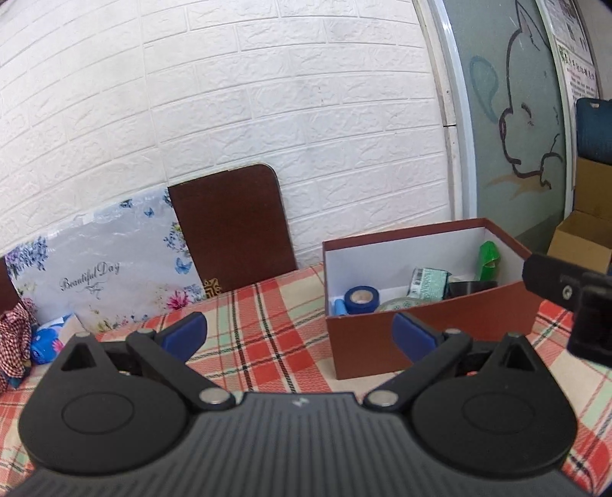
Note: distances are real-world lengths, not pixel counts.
Q1. Estimate the distance that separates the spot at (534,243) and the spot at (367,145).
A1. Approximately 963 millimeters.

Q2. Next: depth of the spot at (534,243) minus depth of the spot at (310,224).
A2. 306 millimeters more distance.

Q3. What is the depth value of the spot at (296,255)?
A3. It's 638 millimeters away.

Q4. 400 millimeters: is the spot at (367,145) farther than that from the camera?
A4. yes

Q5. How far away from the viewer does the spot at (310,325) sit?
A5. The camera is 428 millimeters from the spot at (310,325).

